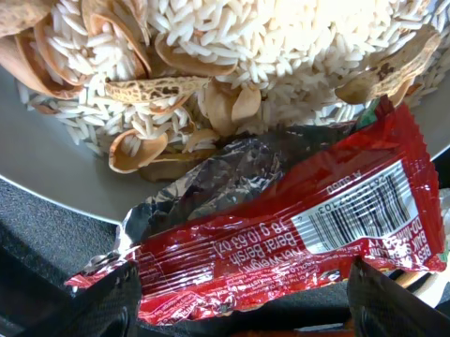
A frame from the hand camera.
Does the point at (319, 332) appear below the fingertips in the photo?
Yes.

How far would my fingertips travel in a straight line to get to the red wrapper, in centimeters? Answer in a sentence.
I estimate 4 cm.

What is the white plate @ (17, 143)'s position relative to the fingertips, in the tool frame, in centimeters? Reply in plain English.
6 cm left, 4 cm up and 1 cm forward, relative to the hand.

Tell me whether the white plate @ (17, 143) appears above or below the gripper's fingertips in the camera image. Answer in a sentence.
In the camera image, the white plate @ (17, 143) is above the gripper's fingertips.

